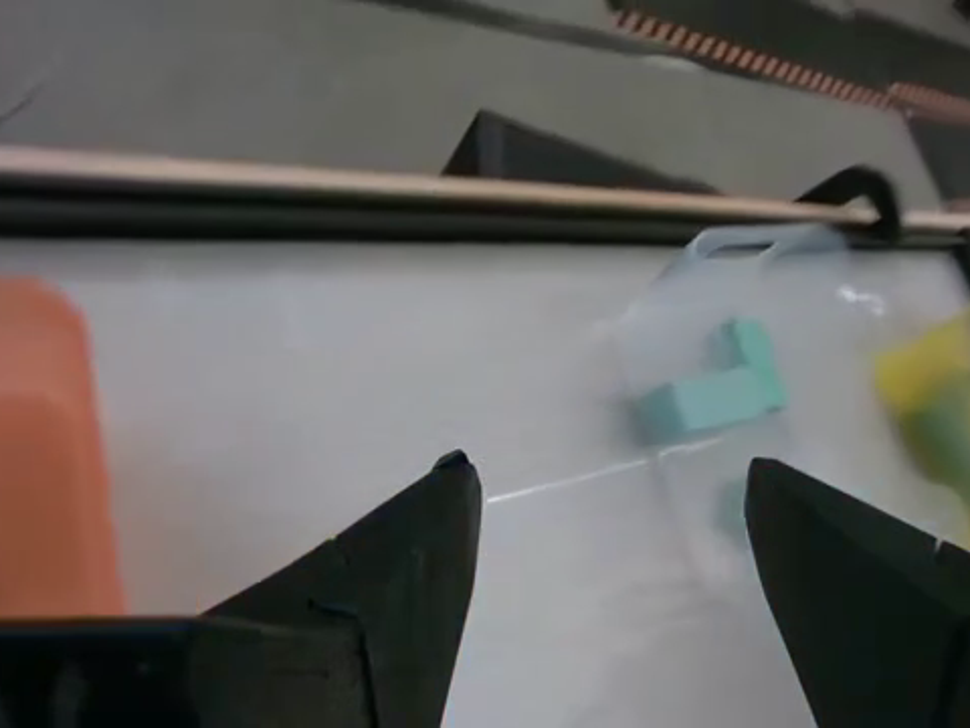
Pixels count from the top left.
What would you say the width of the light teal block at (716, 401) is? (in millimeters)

29 mm.

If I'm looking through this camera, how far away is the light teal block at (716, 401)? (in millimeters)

357 mm.

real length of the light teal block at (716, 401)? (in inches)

2.9 in.

